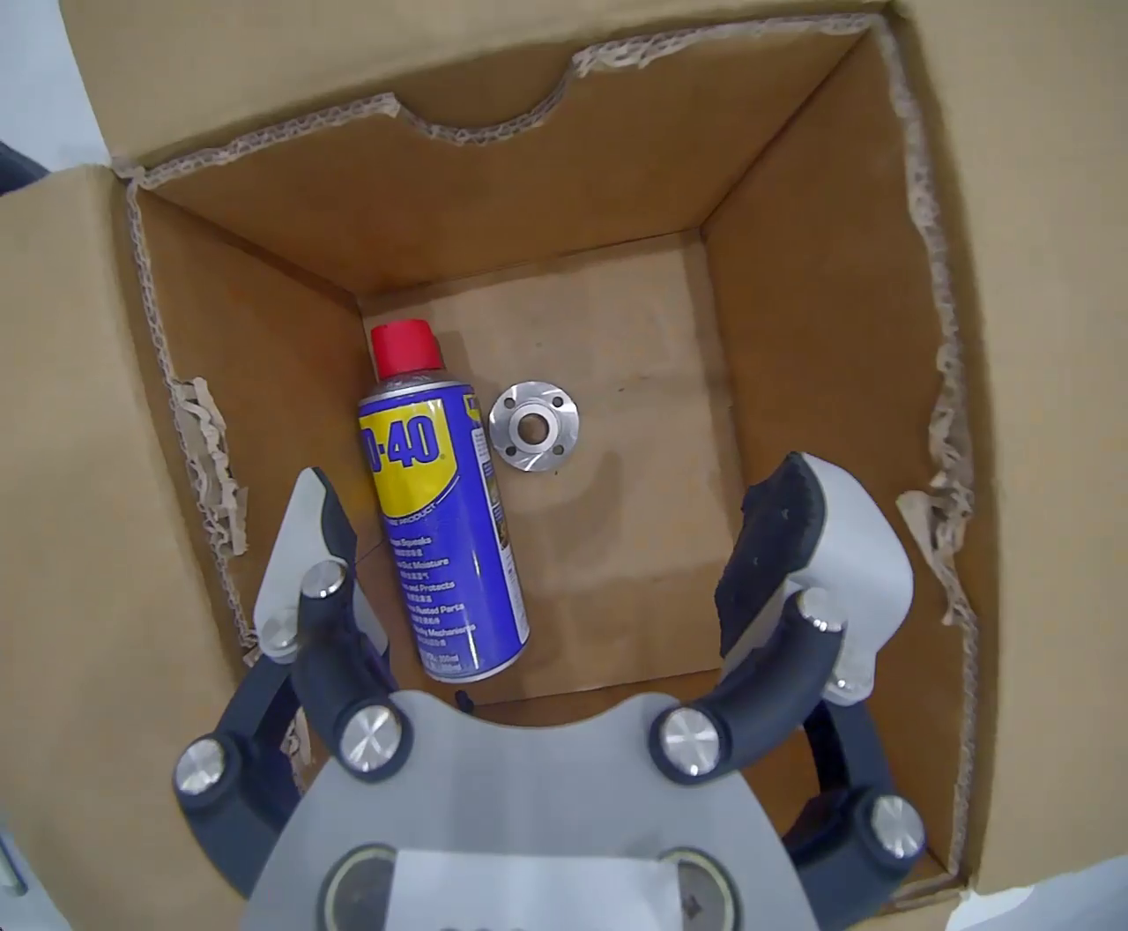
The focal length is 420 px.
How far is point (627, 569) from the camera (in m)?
0.278
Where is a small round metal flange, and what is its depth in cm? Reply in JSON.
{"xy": [535, 426], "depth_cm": 26.2}
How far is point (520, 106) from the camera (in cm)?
12.4
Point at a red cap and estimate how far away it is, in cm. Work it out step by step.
Location: (407, 348)
Opposite edges: (374, 353), (436, 341)
Span in the image = √((436 − 374)² + (353 − 341)²) = 63 px
Actual span ≈ 3.3 cm
Distance = focal length × actual span / span in the image = 420 × 3.3 / 63 = 22.0 cm
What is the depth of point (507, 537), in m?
0.239
